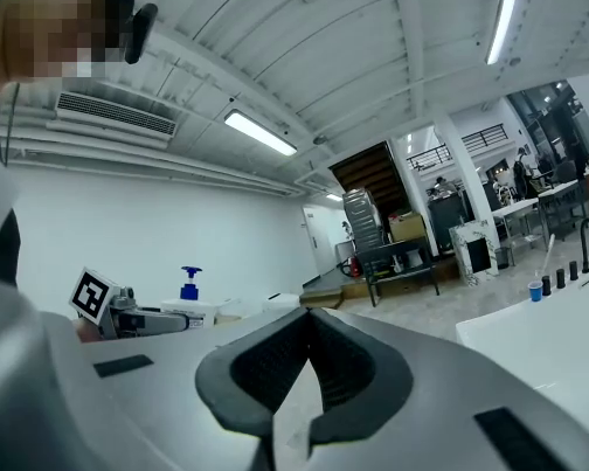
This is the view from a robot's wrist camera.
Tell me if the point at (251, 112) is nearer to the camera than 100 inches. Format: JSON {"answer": true}
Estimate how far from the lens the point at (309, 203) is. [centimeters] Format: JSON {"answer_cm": 554.1}
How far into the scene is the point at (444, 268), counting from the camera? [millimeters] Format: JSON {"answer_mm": 2267}
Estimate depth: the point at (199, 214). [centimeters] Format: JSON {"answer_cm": 256.6}
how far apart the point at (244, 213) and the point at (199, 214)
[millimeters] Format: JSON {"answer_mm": 920}
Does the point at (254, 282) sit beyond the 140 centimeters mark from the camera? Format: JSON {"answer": true}
